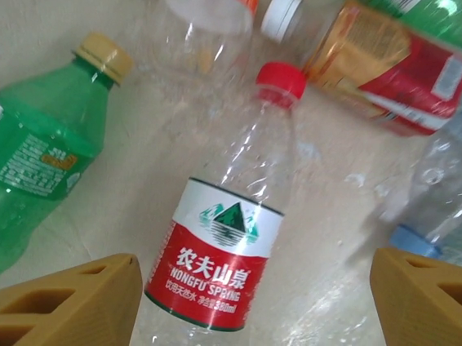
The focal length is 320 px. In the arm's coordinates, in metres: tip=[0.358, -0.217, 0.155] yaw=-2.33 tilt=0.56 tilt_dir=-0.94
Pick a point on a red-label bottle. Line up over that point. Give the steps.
Red-label bottle: at (225, 252)
Where the gripper would land: (237, 228)
Gap right in the picture ≈ -0.006 m
Gap up in the picture ≈ -0.011 m
Picture right, in the arm's axes = (cos(yaw), sin(yaw)) = (cos(-2.33), sin(-2.33)) = (-0.688, -0.725)
Picture up, in the arm's axes = (-sin(yaw), cos(yaw)) = (0.725, -0.688)
Move = gap right × picture right + gap up × picture up = -0.006 × (-0.688, -0.725) + (-0.011) × (0.725, -0.688) = (-0.004, 0.012) m
Goal = tip + move = (0.358, -0.217) + (-0.004, 0.012) = (0.354, -0.205) m
Distance to move = √((-0.004)² + 0.012²) = 0.013 m
Lined up before moving (within 0.02 m)? 0.013 < 0.02, so yes
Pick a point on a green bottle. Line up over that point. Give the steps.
Green bottle: at (42, 159)
Where the gripper would land: (237, 228)
Gap right in the picture ≈ -0.101 m
Gap up in the picture ≈ 0.035 m
Picture right, in the arm's axes = (cos(yaw), sin(yaw)) = (cos(-2.33), sin(-2.33)) = (-0.688, -0.725)
Picture up, in the arm's axes = (-sin(yaw), cos(yaw)) = (0.725, -0.688)
Move = gap right × picture right + gap up × picture up = -0.101 × (-0.688, -0.725) + 0.035 × (0.725, -0.688) = (0.095, 0.049) m
Goal = tip + move = (0.358, -0.217) + (0.095, 0.049) = (0.453, -0.168) m
Distance to move = √(0.095² + 0.049²) = 0.107 m
Lined up before moving (within 0.02 m)? 0.107 ≥ 0.02, so no
